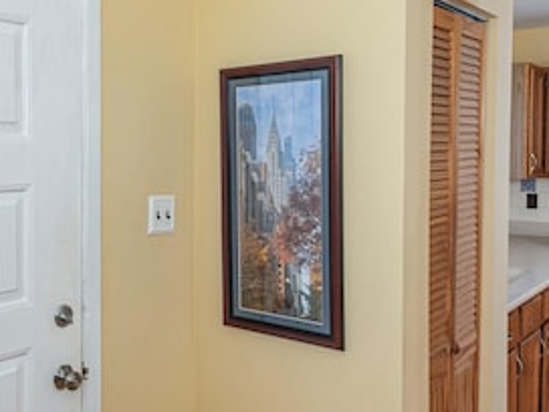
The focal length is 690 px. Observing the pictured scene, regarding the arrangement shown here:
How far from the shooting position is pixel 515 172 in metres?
4.72

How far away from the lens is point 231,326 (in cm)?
218

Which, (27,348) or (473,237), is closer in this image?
(27,348)

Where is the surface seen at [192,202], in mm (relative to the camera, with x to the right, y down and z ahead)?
(-273, -9, 2235)

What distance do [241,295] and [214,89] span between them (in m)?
0.65

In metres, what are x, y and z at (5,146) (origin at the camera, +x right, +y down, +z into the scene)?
(-0.66, -0.15, 1.61)

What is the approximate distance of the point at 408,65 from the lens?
6.01 feet

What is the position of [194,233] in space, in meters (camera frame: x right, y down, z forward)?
(-0.27, 0.09, 2.25)

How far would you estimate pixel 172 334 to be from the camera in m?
2.19

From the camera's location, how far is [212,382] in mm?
2243

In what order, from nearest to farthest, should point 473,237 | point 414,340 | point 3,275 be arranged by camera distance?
point 3,275 < point 414,340 < point 473,237

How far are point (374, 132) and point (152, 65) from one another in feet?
2.26

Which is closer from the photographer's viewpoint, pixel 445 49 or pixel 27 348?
pixel 27 348

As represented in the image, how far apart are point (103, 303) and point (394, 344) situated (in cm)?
80

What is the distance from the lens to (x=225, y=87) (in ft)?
6.95

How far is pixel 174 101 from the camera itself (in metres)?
2.14

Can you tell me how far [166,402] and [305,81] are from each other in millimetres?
1088

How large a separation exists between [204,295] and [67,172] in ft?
2.27

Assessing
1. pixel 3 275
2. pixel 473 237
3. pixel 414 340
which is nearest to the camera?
pixel 3 275

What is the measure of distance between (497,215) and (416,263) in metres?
0.71

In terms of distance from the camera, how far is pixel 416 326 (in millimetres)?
1917

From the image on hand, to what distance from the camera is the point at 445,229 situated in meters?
2.19

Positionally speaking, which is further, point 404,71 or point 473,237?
point 473,237
